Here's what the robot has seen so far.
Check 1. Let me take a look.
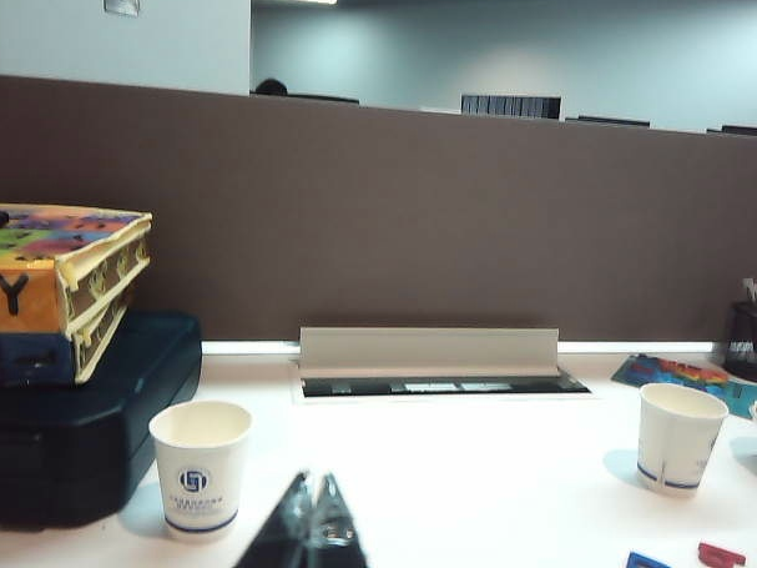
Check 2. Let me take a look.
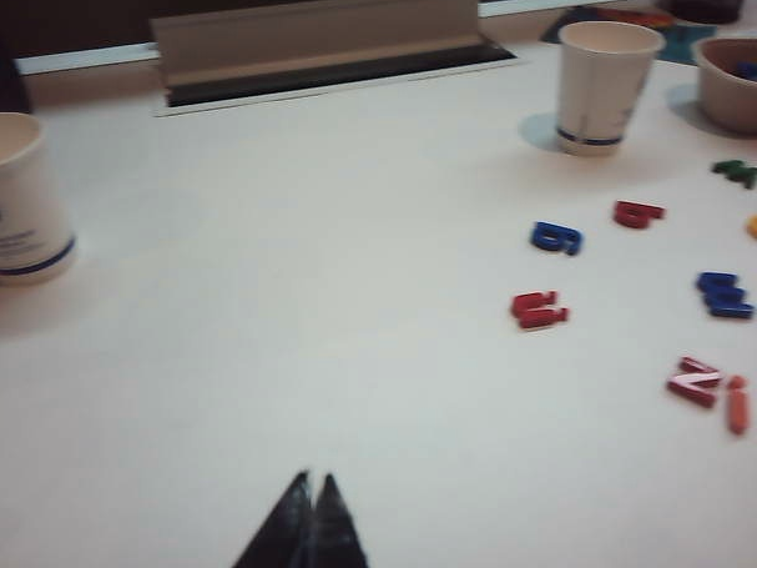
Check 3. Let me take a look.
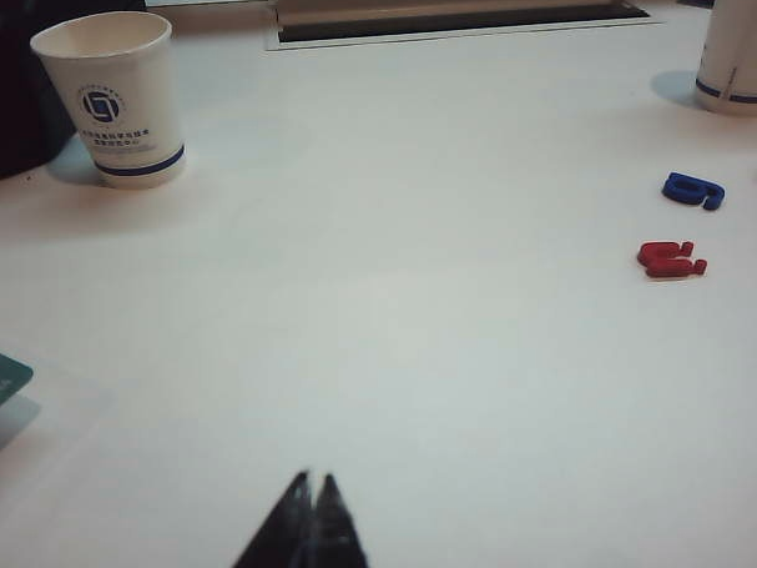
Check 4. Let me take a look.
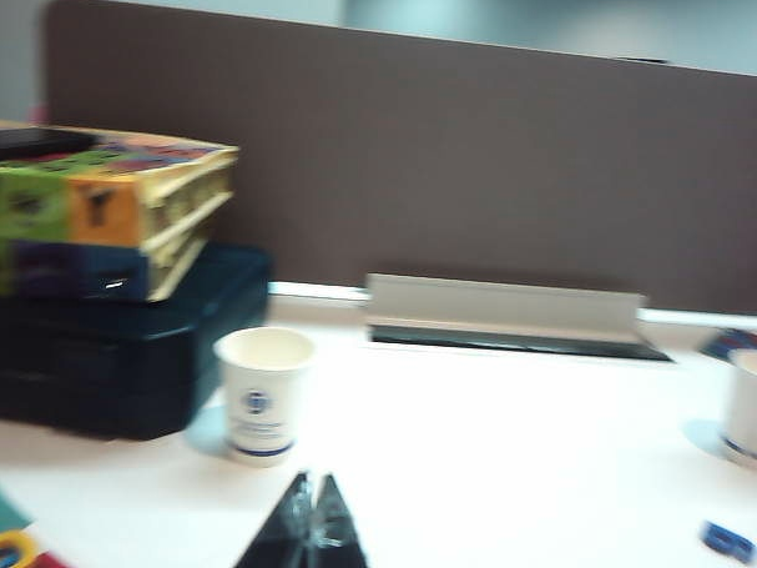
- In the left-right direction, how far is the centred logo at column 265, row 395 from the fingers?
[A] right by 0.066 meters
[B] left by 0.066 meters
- B
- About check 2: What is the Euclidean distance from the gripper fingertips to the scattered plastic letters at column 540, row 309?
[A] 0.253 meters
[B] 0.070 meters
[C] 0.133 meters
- A
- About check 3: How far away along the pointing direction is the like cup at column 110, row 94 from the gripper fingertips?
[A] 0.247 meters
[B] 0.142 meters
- A
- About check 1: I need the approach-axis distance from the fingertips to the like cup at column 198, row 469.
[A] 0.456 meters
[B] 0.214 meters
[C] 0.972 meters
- B
